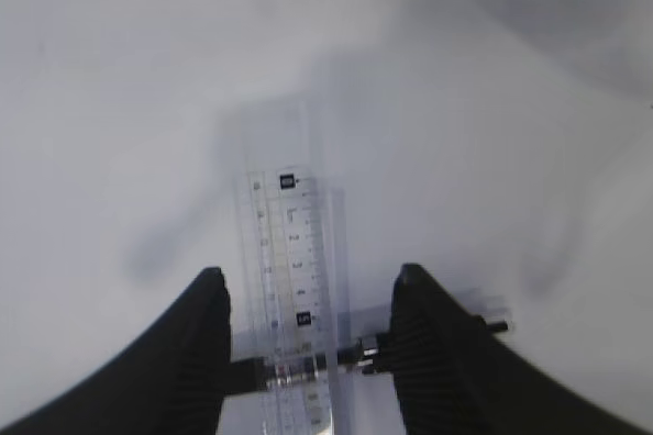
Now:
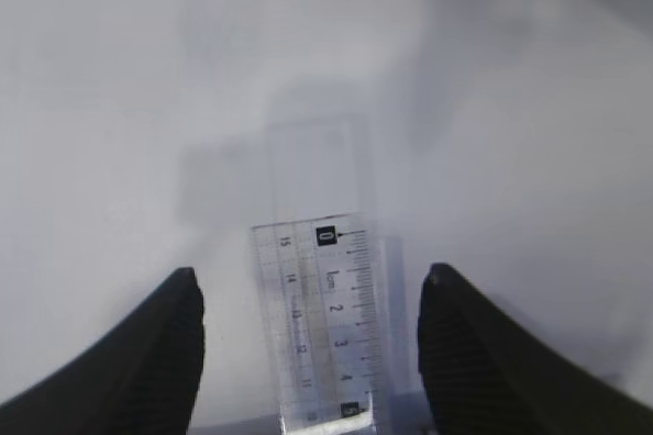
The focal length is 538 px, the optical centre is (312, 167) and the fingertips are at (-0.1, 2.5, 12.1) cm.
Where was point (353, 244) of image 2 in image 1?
[307, 188]
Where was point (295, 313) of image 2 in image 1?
[263, 242]
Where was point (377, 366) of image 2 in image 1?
[324, 283]
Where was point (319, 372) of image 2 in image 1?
[280, 288]
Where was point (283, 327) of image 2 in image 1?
[254, 253]
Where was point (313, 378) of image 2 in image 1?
[276, 293]
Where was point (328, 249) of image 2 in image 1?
[288, 192]
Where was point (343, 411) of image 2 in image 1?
[298, 319]
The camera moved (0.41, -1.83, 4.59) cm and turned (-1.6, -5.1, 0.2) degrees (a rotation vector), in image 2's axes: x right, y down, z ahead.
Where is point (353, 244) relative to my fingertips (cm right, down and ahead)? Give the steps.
Same point in image 1: (307, 188)
Lens distortion: small
Without the rotation = (307, 188) rotated by (1.6, 5.1, -0.2) degrees = (355, 173)
Shift in y = 173 - 244 = -71 px
Pixels from centre = 173 - 167 = 6 px
Depth = (focal length * move down - pixels from centre * move ahead) / shift = (538 * (-1.83) - 6 * 4.59) / (-71) = (-984.54 - 27.54) / (-71) = -1012.08 / (-71) = 14.3 cm
Right of the camera = (x - centre x) * depth / focal length = (353 - 312) * 14.3 / 538 = 1.1 cm
Down from the camera = (y - centre y) * depth / focal length = (244 - 167) * 14.3 / 538 = 2.0 cm
Offset = (right, down, depth) - fingertips = (1.1, 2.0, 14.3) - (-0.1, 2.5, 12.1) = (1.2, -0.5, 2.2) cm
Between the fingers? no
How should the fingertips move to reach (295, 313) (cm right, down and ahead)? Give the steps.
Same point in image 1: (263, 242)
Lens distortion: small
Without the rotation = (263, 242) rotated by (1.6, 5.1, -0.2) degrees = (311, 227)
Shift in y = 227 - 313 = -86 px
Pixels from centre = 227 - 167 = 60 px
Depth = (focal length * move down - pixels from centre * move ahead) / shift = (538 * (-1.83) - 60 * 4.59) / (-86) = (-984.54 - 275.4) / (-86) = -1259.94 / (-86) = 14.7 cm
Right of the camera = (x - centre x) * depth / focal length = (295 - 312) * 14.7 / 538 = -0.5 cm
Down from the camera = (y - centre y) * depth / focal length = (313 - 167) * 14.7 / 538 = 4.0 cm
Offset = (right, down, depth) - fingertips = (-0.5, 4.0, 14.7) - (-0.1, 2.5, 12.1) = (-0.4, 1.5, 2.6) cm
Between the fingers? no
